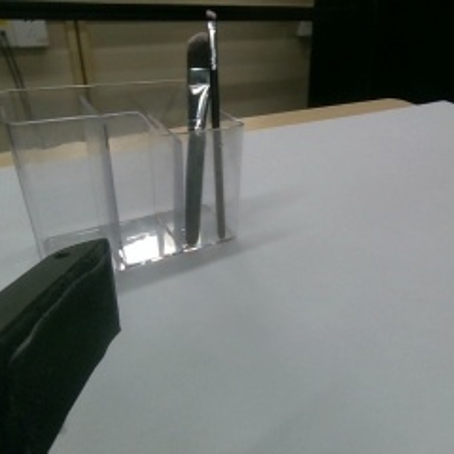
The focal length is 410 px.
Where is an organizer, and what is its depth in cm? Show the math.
Pixel: (118, 184)
Opposite edges: (22, 181), (239, 169)
Size in the image = √((239 − 22)² + (181 − 169)²) = 217 px
Actual size ≈ 12.3 cm
Depth = focal length × actual size / size in the image = 410 × 12.3 / 217 = 23.2 cm
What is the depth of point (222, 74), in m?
1.646
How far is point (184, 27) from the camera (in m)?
1.465
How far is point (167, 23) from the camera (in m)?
1.427
